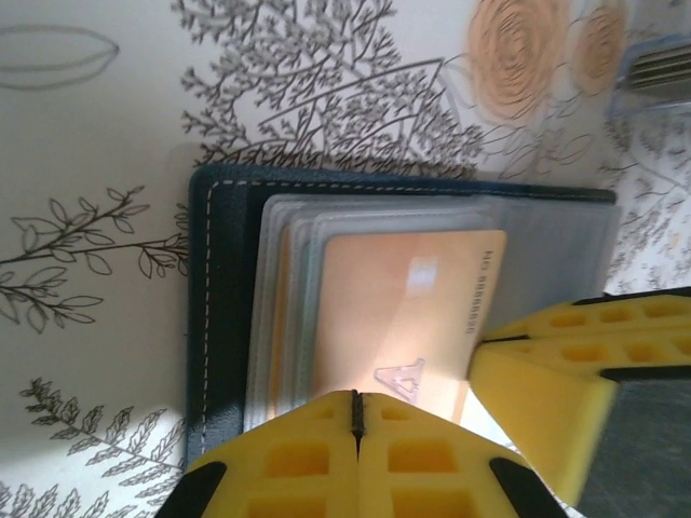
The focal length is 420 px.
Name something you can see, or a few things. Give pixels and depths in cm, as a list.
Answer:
- orange credit card [410,313]: 10.7 cm

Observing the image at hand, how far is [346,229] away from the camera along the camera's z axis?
91 mm

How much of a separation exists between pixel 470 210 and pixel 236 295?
6.4cm

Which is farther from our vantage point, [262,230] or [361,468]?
[262,230]

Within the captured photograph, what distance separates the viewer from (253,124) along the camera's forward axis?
0.083m

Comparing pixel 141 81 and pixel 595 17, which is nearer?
pixel 141 81

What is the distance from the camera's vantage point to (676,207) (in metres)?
0.211

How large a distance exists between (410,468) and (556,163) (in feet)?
0.379

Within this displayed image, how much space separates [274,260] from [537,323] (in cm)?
8.5

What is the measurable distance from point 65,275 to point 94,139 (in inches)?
0.97

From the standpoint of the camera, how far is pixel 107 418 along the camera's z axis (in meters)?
0.087

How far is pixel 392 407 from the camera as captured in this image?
82 millimetres

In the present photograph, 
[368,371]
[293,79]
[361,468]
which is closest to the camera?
[361,468]

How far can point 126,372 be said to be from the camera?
8.6 cm

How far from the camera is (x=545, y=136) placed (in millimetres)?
135

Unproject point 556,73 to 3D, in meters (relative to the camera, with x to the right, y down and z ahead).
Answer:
(0.064, -0.057, 0.128)

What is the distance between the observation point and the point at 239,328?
0.304 ft

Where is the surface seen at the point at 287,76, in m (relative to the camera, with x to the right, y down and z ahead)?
(-0.012, -0.037, 0.084)
